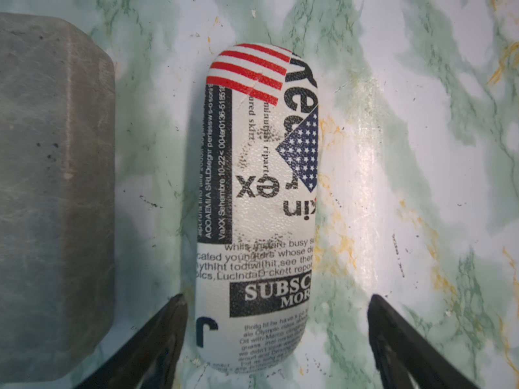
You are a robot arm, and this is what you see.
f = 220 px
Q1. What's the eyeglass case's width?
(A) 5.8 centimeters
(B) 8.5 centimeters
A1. A

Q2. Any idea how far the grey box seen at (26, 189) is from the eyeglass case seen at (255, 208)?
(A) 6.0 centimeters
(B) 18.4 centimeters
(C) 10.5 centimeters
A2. C

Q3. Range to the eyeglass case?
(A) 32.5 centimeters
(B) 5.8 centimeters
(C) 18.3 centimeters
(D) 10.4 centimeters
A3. D

